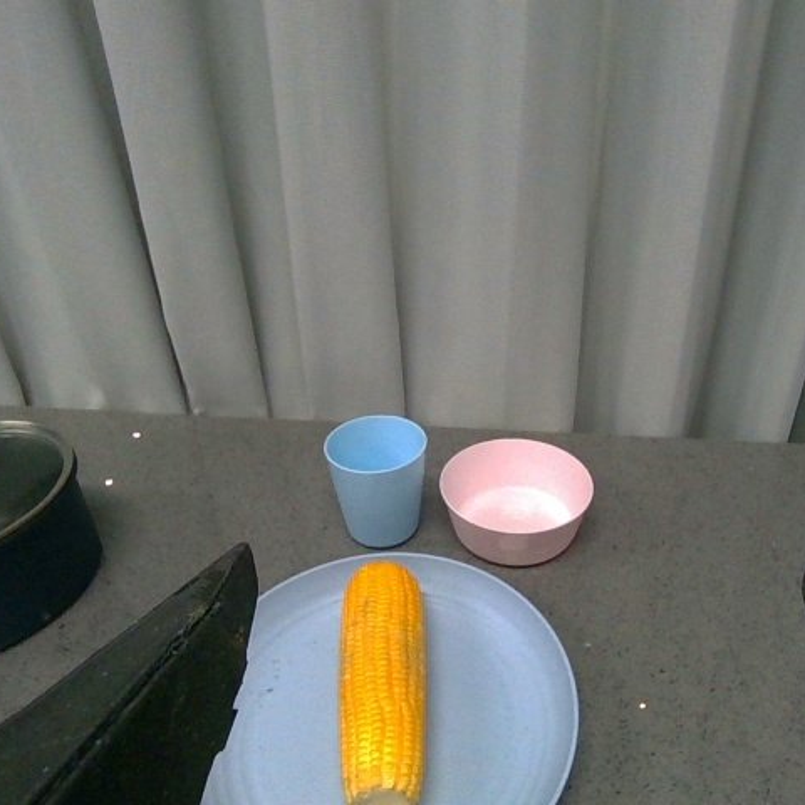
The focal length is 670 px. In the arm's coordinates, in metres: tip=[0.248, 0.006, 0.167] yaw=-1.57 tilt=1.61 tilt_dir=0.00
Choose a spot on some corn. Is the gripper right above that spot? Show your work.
Corn: at (381, 676)
Where the gripper would land: below the image
Gap right in the image ≈ -0.059 m
Gap up in the image ≈ 0.180 m
Image right, in the arm's axes = (cos(yaw), sin(yaw)) = (cos(-1.57), sin(-1.57)) = (0.001, -1.000)
Image up, in the arm's axes = (-sin(yaw), cos(yaw)) = (1.000, 0.001)
Move = gap right × image right + gap up × image up = -0.059 × (0.001, -1.000) + 0.180 × (1.000, 0.001) = (0.180, 0.059) m
New position = tip + move = (0.248, 0.006) + (0.180, 0.059) = (0.428, 0.065) m
Length of the move = √(0.180² + 0.059²) = 0.189 m
Lined up (within 0.02 m)? 0.189 ≥ 0.02, so no
